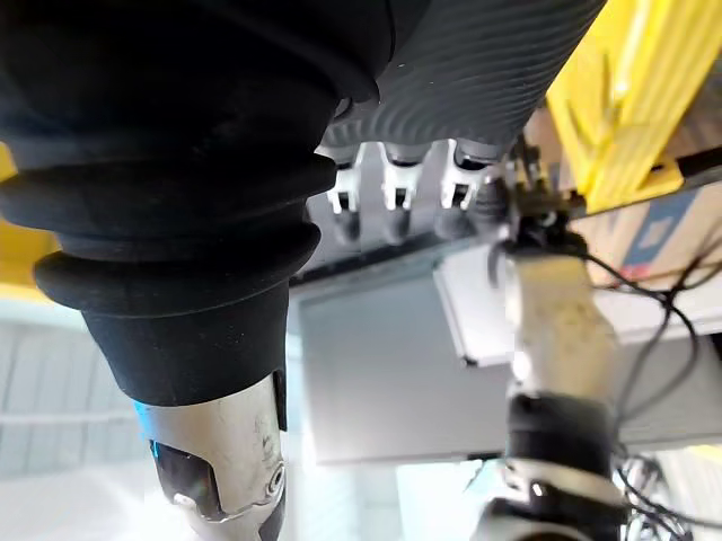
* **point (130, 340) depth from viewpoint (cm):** 7
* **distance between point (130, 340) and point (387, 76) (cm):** 8
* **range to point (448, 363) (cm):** 102
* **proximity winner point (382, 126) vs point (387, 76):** point (387, 76)
